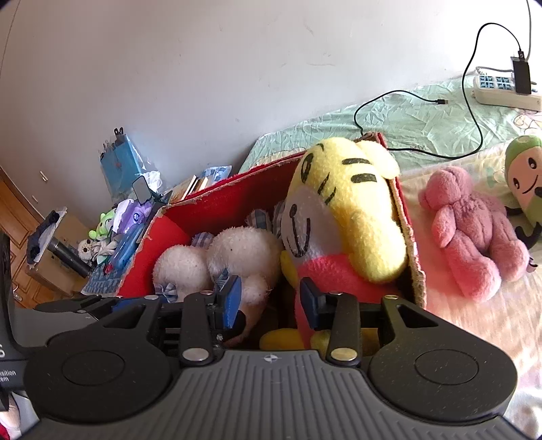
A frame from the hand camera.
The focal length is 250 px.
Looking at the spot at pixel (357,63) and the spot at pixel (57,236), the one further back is the spot at pixel (57,236).
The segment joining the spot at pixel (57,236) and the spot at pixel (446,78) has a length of 1529 millimeters.
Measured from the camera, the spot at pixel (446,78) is 440 millimeters away.
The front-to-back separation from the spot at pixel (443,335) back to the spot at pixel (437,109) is 335 millimeters.
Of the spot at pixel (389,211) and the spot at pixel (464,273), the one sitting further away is the spot at pixel (464,273).
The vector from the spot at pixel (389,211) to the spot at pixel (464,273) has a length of 123 millimeters.
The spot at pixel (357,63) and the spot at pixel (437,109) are 220 millimeters apart.
